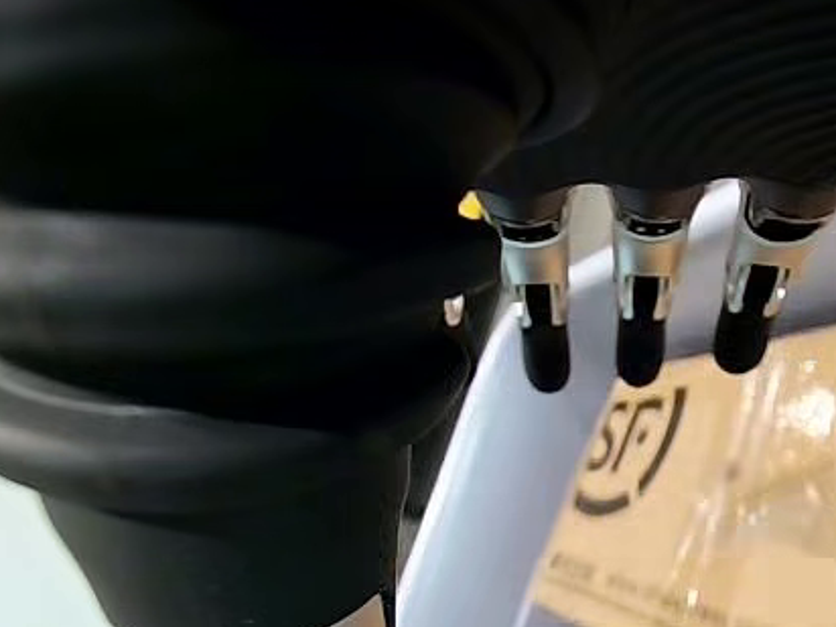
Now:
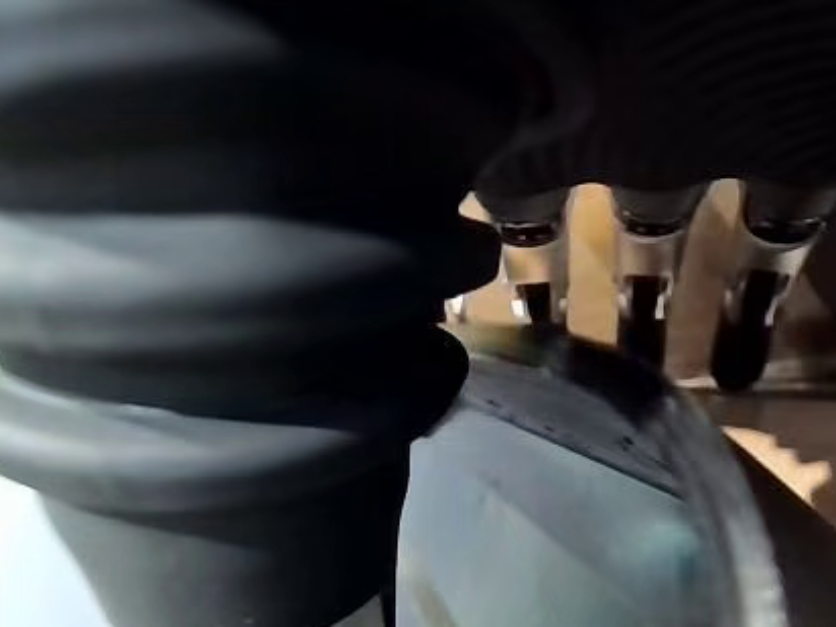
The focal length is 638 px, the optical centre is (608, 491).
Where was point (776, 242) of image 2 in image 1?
on the gripper
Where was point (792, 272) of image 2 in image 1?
on the gripper
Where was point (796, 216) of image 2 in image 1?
on the gripper
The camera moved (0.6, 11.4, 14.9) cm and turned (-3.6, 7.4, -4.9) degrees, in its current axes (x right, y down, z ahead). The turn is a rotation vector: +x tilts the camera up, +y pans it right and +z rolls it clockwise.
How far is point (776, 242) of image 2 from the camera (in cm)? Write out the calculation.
Match in image 1: it moves with the camera, so can't triangulate
Depth by eye ≈ 11.0 cm
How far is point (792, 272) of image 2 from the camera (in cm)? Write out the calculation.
Match in image 1: it moves with the camera, so can't triangulate
Depth by eye ≈ 12.2 cm
